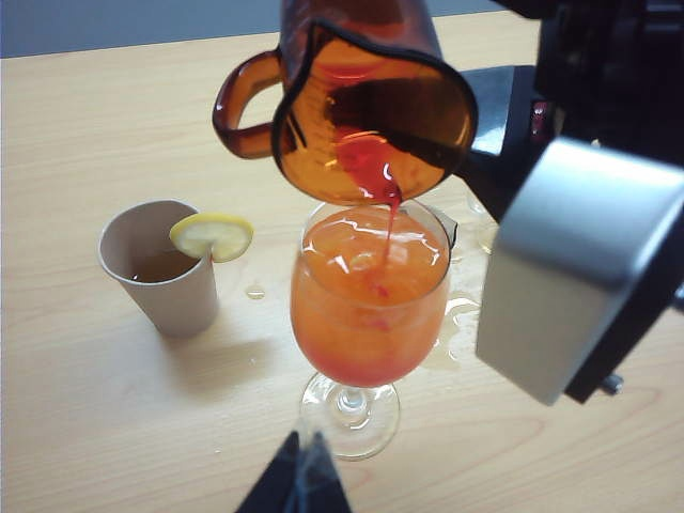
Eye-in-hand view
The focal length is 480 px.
Suppose the grenadine @ (x=394, y=195) is to be moved into the lemon slice @ (x=212, y=236)'s column of the photo. Is the needed shift toward the left? Format: JSON

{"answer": "yes"}

Tapping the beige paper cup @ (x=161, y=262) on its right side as the camera sees it: will that move the beige paper cup @ (x=161, y=262) away from the grenadine @ (x=394, y=195)? Format: JSON

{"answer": "yes"}

If depth keying removed only the more distant of the beige paper cup @ (x=161, y=262) and the grenadine @ (x=394, y=195), would the grenadine @ (x=394, y=195) stay in the picture? Format: JSON

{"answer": "yes"}

Trimming one side off the image so that the beige paper cup @ (x=161, y=262) stays in, which side goes, the right or left? Format: JSON

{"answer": "right"}

